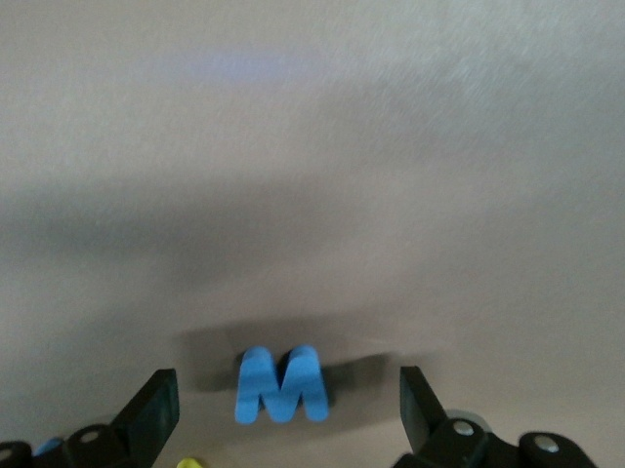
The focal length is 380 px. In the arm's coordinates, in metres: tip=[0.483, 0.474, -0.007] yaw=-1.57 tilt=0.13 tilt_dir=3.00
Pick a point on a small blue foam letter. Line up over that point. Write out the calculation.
Small blue foam letter: pixel (303, 382)
Spot straight below the gripper: (289, 372)
Offset right in the picture: about 0.006 m
Offset up in the picture: about 0.002 m
Picture right, in the arm's axes = (cos(yaw), sin(yaw)) = (cos(-1.57), sin(-1.57)) = (0.001, -1.000)
Picture up, in the arm's axes = (-sin(yaw), cos(yaw)) = (1.000, 0.001)
Move = offset right * picture right + offset up * picture up = 0.006 * (0.001, -1.000) + 0.002 * (1.000, 0.001) = (0.002, -0.006) m
Target = tip + move = (0.483, 0.474) + (0.002, -0.006) = (0.485, 0.468) m
Distance to move = sqrt(0.002^2 + (-0.006)^2) = 0.006 m
Lined up already (within 0.02 m)? 0.006 < 0.02, so yes
